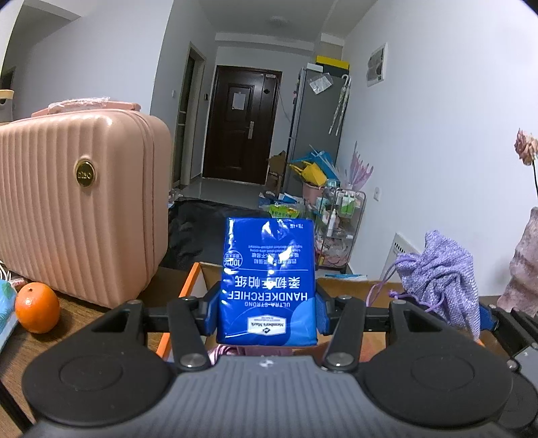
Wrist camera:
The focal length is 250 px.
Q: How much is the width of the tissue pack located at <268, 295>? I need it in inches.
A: Looks like 2 inches.
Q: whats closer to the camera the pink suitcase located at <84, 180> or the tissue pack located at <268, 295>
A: Pretty sure it's the tissue pack.
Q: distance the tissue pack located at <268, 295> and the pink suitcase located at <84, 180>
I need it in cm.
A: Approximately 21 centimeters.
